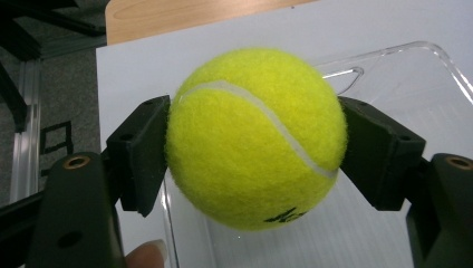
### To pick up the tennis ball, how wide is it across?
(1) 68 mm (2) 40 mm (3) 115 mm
1

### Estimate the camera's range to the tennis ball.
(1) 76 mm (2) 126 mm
1

